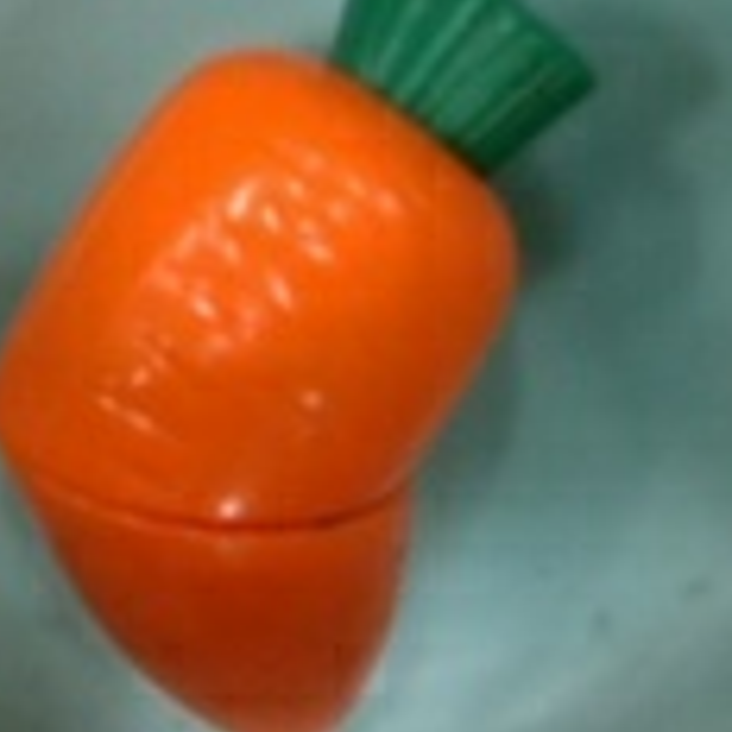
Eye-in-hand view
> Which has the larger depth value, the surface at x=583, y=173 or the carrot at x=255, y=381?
The surface at x=583, y=173.
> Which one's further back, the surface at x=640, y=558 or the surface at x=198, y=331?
The surface at x=640, y=558.
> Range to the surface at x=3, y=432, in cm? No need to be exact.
8 centimetres.
